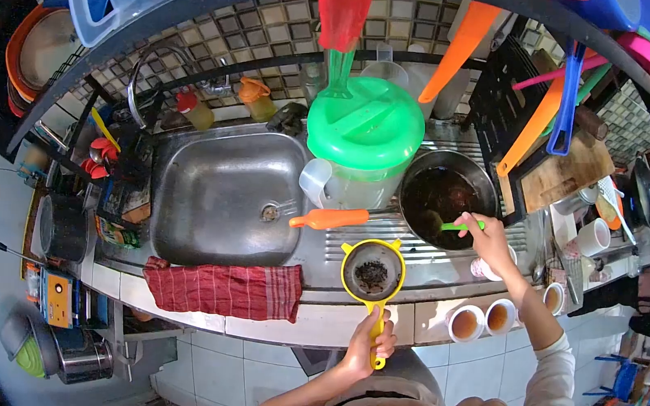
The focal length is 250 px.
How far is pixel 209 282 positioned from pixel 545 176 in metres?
0.71

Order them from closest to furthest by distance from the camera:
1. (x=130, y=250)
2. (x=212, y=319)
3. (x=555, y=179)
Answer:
1. (x=555, y=179)
2. (x=212, y=319)
3. (x=130, y=250)

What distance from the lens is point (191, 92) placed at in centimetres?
58.4

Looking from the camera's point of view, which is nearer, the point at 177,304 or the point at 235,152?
the point at 177,304

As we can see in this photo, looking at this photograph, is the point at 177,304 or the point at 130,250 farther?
the point at 130,250

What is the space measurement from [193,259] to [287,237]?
337mm

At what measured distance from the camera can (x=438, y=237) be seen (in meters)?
0.48

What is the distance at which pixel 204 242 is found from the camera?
71.4cm

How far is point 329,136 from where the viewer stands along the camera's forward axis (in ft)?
0.98

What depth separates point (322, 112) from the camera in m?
0.31

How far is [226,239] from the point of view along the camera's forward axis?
2.322ft

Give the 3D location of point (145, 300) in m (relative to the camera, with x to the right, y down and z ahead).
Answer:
(-0.481, 0.255, 0.501)

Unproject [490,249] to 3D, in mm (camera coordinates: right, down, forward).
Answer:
(248, 71, 312)

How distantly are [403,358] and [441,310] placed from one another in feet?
0.83

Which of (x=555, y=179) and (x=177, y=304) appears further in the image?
(x=177, y=304)

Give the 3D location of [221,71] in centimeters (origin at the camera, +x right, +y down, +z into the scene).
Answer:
(-27.0, -33.3, 53.7)

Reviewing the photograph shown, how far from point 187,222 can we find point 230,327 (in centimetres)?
40.3

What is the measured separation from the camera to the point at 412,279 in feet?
1.62

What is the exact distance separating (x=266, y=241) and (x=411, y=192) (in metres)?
0.41

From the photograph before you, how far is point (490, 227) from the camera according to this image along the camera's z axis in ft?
1.07

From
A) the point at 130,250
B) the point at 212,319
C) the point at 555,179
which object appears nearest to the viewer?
the point at 555,179

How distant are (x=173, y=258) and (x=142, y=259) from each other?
0.15 m

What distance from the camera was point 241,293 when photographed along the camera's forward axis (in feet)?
1.61
